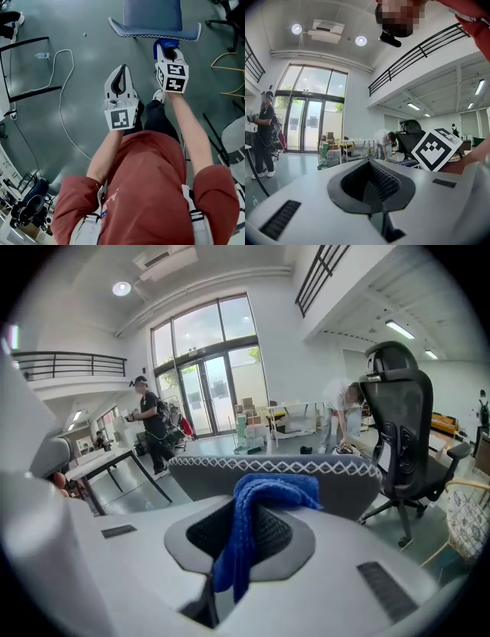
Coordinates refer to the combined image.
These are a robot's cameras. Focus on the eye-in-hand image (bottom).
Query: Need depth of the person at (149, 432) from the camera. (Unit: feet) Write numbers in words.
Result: Five feet
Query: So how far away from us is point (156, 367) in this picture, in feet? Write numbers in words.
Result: Ten feet
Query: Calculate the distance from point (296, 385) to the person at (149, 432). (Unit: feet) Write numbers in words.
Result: Eleven feet
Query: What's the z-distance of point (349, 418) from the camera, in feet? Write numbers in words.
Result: Eight feet
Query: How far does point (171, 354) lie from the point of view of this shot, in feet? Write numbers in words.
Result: Nine feet
